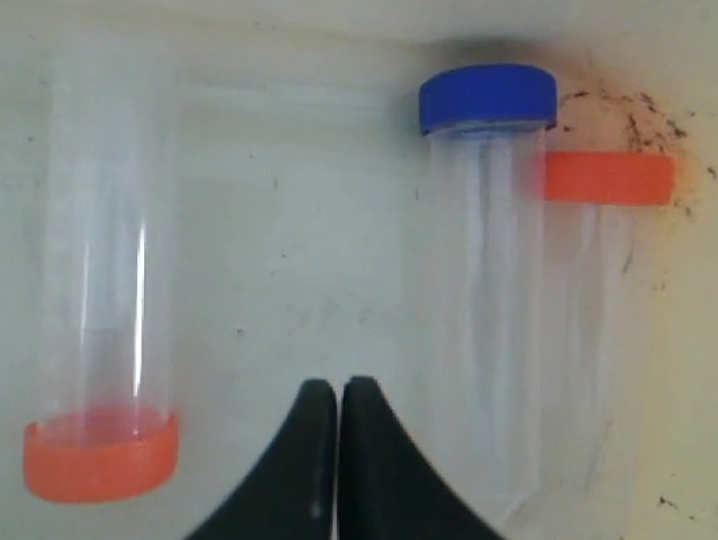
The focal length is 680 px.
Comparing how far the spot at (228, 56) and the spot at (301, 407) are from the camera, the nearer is the spot at (301, 407).
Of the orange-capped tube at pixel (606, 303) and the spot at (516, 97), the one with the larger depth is the orange-capped tube at pixel (606, 303).
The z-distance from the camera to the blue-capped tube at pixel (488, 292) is 0.20m.
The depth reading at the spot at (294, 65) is 0.18m.
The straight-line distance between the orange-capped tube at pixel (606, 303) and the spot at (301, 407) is 0.12m.
